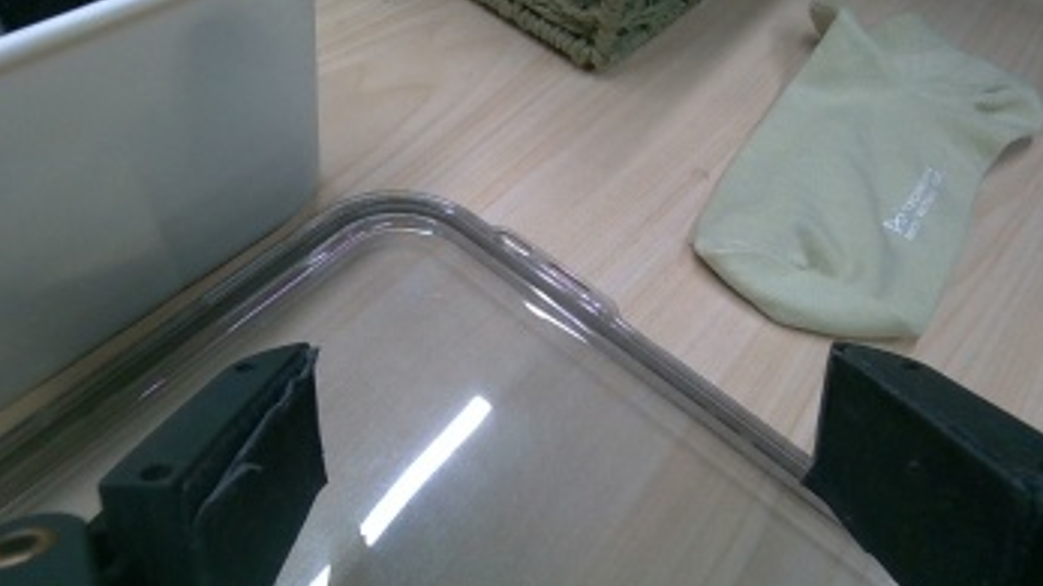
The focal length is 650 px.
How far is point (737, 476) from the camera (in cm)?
15.6
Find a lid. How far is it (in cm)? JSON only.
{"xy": [569, 539], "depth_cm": 14.3}
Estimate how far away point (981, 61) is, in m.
0.272
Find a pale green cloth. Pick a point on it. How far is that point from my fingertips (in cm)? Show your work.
Where the fingertips would meet: at (561, 379), depth ≈ 11.4 cm
Pale green cloth: at (840, 214), depth ≈ 20.8 cm
Ahead = object depth - fingertip depth = 20.8 - 11.4 = 9.4 cm
Right of the fingertips ≈ 9.7 cm
Down from the fingertips ≈ -4.7 cm
Straight-line distance = √(ahead² + right² + down²) = √(9.4² + 9.7² + (-4.7)²) = 14.3 cm
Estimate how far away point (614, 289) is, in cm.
18.3
